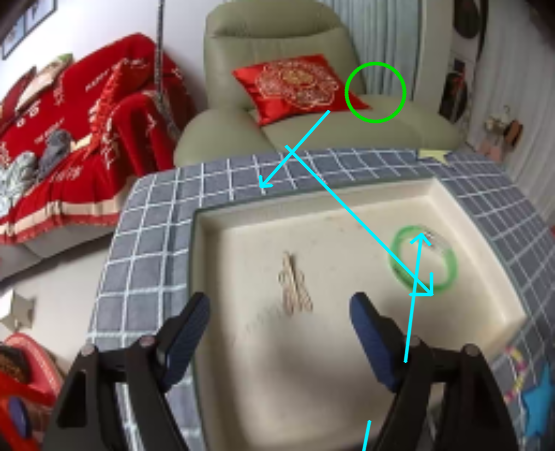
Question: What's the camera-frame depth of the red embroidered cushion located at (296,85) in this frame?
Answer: 691mm

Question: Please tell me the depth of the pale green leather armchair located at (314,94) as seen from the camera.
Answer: 688mm

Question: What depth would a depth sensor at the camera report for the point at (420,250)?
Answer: 198mm

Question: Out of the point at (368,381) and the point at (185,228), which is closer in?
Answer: the point at (368,381)

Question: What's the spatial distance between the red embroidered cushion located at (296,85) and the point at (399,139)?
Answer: 399mm

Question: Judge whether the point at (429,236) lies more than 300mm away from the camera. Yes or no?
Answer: no

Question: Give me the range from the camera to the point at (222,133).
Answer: 545mm

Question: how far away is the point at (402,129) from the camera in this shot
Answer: 603mm

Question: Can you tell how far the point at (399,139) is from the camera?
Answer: 570mm

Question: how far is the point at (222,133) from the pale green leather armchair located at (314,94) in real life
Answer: 374mm

